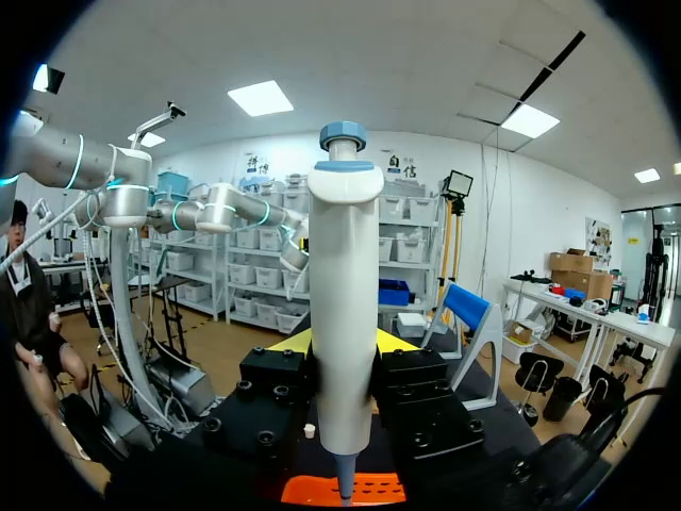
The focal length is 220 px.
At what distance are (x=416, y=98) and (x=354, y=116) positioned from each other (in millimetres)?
819

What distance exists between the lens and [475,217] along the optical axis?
2.52m

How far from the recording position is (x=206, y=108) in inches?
77.54

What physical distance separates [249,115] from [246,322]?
2.58m

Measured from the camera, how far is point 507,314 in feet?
8.01

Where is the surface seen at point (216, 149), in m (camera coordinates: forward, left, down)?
(3.016, 2.133, -1.644)

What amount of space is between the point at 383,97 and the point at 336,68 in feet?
2.05

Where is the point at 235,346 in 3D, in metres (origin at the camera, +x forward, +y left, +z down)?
(1.926, 1.110, 0.989)

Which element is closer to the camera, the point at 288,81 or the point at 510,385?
the point at 510,385

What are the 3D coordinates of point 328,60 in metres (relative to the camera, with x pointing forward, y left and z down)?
(1.412, 0.145, -1.610)

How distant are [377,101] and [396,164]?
0.87 meters

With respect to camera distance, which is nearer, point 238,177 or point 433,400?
point 433,400

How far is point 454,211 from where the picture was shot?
2080mm

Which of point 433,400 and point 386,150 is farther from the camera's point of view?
point 386,150

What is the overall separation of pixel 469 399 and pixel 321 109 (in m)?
2.78

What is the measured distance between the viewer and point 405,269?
2.65m

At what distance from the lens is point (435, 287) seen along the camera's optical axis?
208.4 cm

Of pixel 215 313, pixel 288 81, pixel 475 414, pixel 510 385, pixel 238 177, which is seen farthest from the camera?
pixel 238 177

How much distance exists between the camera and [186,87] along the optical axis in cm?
146.0

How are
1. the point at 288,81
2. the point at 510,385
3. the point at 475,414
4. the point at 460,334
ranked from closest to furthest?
the point at 475,414 → the point at 460,334 → the point at 510,385 → the point at 288,81

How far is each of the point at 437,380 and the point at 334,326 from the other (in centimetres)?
5.0

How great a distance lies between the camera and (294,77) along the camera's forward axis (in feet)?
5.38

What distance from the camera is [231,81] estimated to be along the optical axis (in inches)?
61.90
